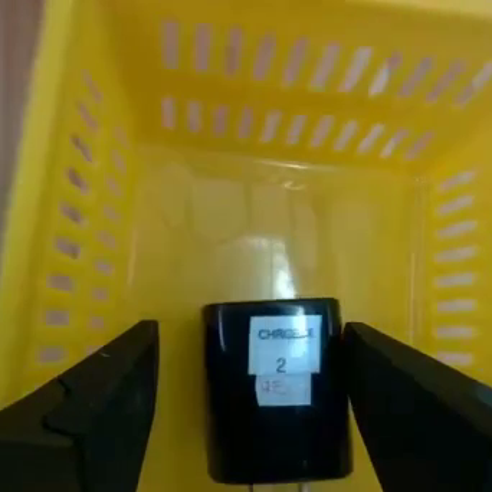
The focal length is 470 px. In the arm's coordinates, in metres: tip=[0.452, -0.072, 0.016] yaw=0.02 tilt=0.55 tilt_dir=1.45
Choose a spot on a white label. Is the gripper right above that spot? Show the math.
White label: at (272, 389)
Spot straight below the gripper: (253, 340)
Offset right in the image ≈ 0.002 m
Offset up in the image ≈ -0.010 m
Image right, in the arm's axes = (cos(yaw), sin(yaw)) = (cos(0.02), sin(0.02)) = (1.000, 0.020)
Image up, in the arm's axes = (-sin(yaw), cos(yaw)) = (-0.020, 1.000)
Move = offset right × image right + offset up × image up = 0.002 × (1.000, 0.020) + (-0.010) × (-0.020, 1.000) = (0.002, -0.010) m
Goal = tip + move = (0.452, -0.072) + (0.002, -0.010) = (0.454, -0.082) m
Length of the move = √(0.002² + (-0.010)²) = 0.010 m
Lined up (within 0.02 m)? 0.010 < 0.02, so yes
